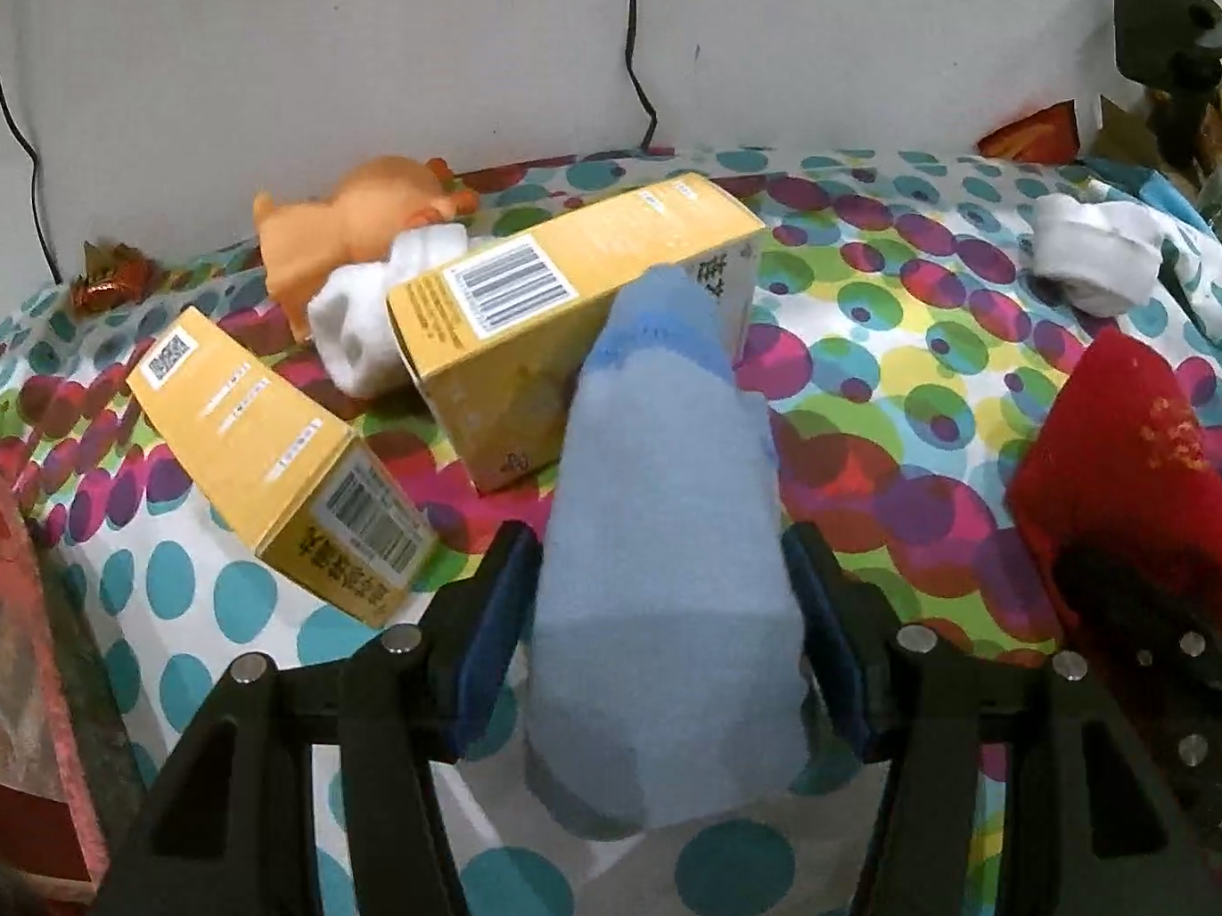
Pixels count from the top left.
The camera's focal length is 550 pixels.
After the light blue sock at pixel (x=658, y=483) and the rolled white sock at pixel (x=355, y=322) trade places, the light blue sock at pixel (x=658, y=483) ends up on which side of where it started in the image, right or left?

left

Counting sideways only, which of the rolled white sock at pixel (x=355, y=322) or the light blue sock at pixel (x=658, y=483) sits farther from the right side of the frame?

the rolled white sock

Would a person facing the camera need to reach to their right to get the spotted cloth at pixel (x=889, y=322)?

no

